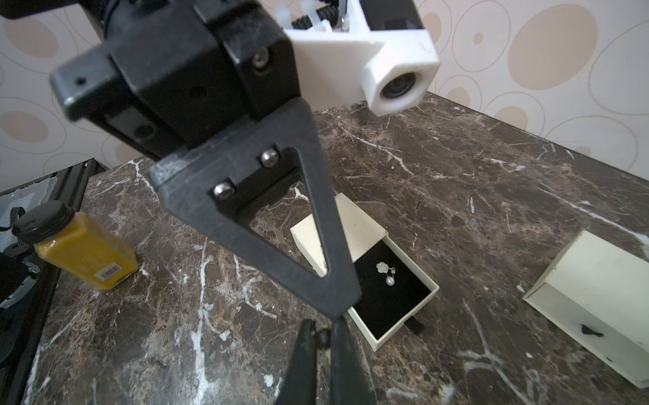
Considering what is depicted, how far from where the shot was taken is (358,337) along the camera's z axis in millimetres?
214

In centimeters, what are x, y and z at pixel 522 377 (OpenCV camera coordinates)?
(15.8, 13.2, 18.1)

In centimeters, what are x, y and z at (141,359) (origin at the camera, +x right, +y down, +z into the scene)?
(-18.3, 14.8, 22.8)

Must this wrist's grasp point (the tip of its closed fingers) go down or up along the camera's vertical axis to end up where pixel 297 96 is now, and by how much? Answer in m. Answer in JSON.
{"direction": "up", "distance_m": 0.090}

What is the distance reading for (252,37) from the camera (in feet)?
0.223

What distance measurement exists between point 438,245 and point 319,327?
0.158m

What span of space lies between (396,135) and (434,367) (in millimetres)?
332

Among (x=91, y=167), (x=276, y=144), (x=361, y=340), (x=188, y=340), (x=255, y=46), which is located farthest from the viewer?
(x=91, y=167)

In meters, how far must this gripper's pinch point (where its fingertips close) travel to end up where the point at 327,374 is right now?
0.138

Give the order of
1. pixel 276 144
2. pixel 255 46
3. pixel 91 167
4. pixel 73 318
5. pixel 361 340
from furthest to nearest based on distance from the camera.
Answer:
pixel 91 167, pixel 73 318, pixel 361 340, pixel 276 144, pixel 255 46

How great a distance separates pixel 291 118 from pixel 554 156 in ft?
1.395

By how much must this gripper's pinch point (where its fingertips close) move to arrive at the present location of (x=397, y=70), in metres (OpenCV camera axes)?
(0.034, -0.107, 0.010)

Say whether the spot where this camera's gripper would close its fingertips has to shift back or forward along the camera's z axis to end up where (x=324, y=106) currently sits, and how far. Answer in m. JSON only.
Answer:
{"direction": "forward", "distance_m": 0.033}

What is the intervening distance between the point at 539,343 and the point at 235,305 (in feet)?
0.943

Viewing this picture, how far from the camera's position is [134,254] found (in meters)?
0.307

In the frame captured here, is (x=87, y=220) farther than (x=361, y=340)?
Yes

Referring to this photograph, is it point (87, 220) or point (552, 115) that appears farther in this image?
point (552, 115)

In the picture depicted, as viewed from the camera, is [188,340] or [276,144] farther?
[188,340]

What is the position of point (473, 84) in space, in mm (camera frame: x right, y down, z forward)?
(302, -219, 456)

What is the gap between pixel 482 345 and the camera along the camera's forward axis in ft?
0.649

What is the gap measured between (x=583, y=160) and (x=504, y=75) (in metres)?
0.185

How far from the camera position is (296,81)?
0.086 metres

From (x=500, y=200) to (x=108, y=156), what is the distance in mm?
767

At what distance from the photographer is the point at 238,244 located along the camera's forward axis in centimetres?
8.5

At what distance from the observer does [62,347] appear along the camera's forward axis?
246 mm

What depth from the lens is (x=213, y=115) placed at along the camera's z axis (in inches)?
3.20

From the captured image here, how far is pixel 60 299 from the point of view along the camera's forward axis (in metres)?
0.285
